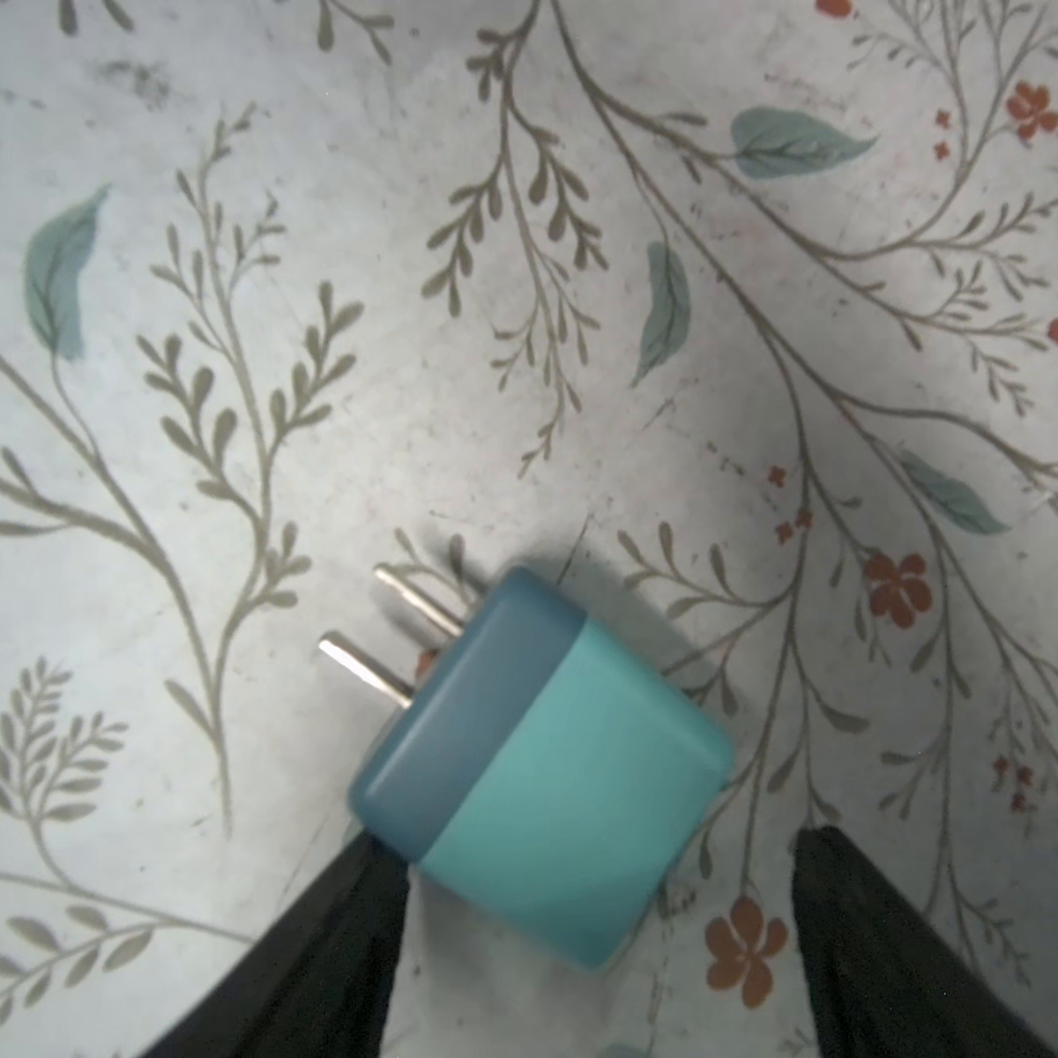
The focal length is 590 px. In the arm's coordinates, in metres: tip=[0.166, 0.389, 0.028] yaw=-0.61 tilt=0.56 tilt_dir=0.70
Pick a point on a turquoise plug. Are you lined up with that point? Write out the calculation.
Turquoise plug: pixel (548, 769)
Going straight down, the gripper lands at: (615, 859)
Gap right in the image ≈ -0.011 m
Gap up in the image ≈ 0.016 m
Image right, in the arm's axes = (cos(yaw), sin(yaw)) = (cos(-0.61), sin(-0.61)) = (0.820, -0.573)
Image up, in the arm's axes = (-sin(yaw), cos(yaw)) = (0.573, 0.820)
Move = gap right × image right + gap up × image up = -0.011 × (0.820, -0.573) + 0.016 × (0.573, 0.820) = (0.000, 0.019) m
Target = tip + move = (0.166, 0.389) + (0.000, 0.019) = (0.166, 0.408) m
Distance to move = √(0.000² + 0.019²) = 0.019 m
Lined up (within 0.02 m)? 0.019 < 0.02, so yes
